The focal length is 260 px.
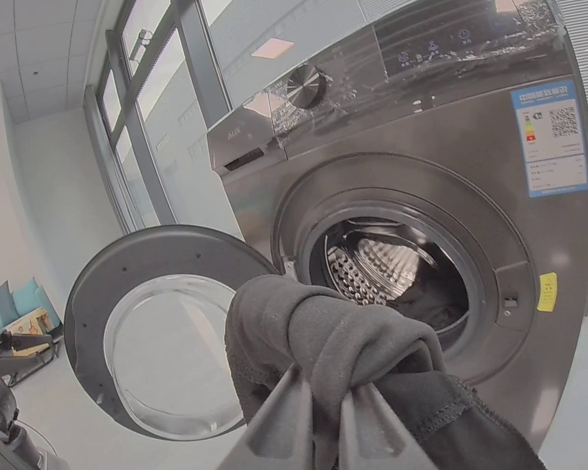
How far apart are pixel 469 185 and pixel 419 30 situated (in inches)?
6.95

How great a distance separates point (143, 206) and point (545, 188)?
3.673 meters

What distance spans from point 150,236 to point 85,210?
3878 mm

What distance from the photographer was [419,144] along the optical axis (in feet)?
0.834

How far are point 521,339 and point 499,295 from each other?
3.08 inches

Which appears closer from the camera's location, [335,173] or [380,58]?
[380,58]

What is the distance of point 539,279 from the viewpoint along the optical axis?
8.41 inches

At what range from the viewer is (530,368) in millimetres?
249

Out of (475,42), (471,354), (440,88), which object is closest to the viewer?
(475,42)

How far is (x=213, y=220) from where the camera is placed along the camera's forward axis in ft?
6.303

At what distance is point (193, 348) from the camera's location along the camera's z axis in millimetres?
440

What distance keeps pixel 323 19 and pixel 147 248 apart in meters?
1.101

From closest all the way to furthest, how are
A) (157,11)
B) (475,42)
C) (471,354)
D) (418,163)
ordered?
(475,42)
(418,163)
(471,354)
(157,11)

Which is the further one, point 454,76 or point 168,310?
point 168,310

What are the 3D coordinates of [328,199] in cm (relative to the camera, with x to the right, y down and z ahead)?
(5.1, -5.4, 38.3)

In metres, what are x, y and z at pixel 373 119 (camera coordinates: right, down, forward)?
(0.092, -0.136, 0.274)

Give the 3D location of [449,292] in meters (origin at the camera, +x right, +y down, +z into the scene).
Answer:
(0.326, 0.124, 0.476)

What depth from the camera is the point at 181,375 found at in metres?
0.433

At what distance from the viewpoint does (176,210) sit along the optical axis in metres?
2.402

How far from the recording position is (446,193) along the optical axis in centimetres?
26.2

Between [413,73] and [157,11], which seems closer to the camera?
[413,73]

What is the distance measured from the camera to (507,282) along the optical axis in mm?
248

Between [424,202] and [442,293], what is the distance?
0.967ft
